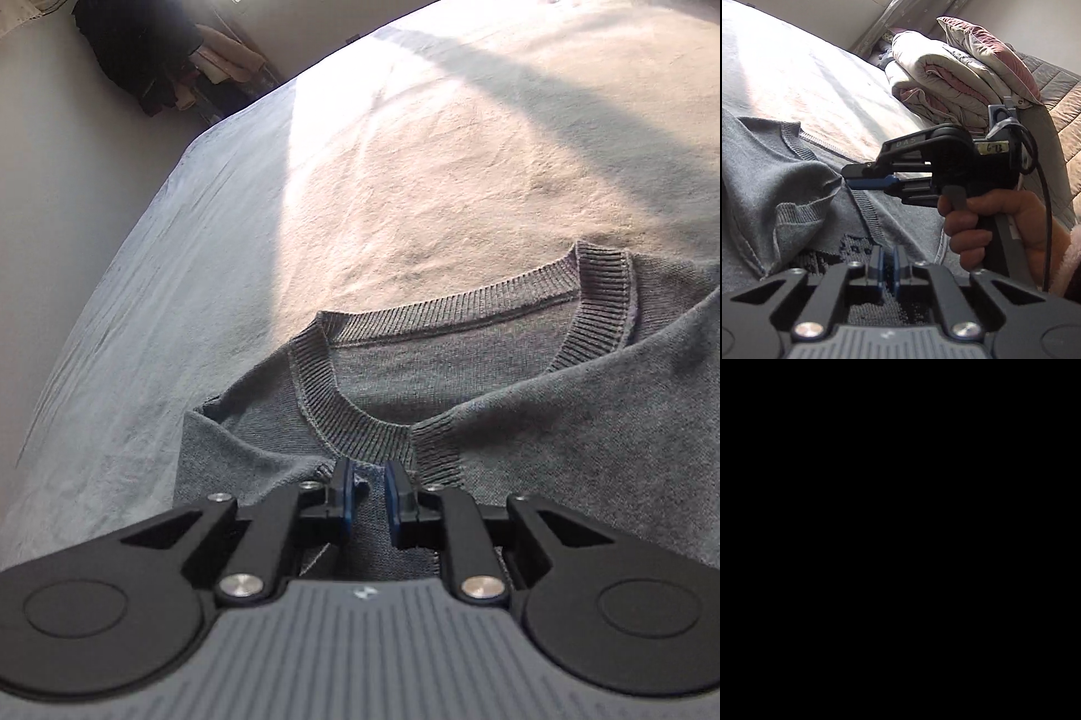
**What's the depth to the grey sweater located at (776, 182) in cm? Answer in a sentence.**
The grey sweater located at (776, 182) sits about 21.8 cm away.

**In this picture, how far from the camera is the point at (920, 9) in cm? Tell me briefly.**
202.8 cm or so.

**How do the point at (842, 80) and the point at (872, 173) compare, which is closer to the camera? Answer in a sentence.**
The point at (872, 173) is closer to the camera.

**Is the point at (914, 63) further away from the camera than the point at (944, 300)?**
yes

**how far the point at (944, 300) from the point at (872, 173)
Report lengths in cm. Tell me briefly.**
Around 20.4 cm.

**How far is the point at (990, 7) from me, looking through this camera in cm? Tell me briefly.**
About 185.0 cm.

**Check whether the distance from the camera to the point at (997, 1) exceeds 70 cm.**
yes

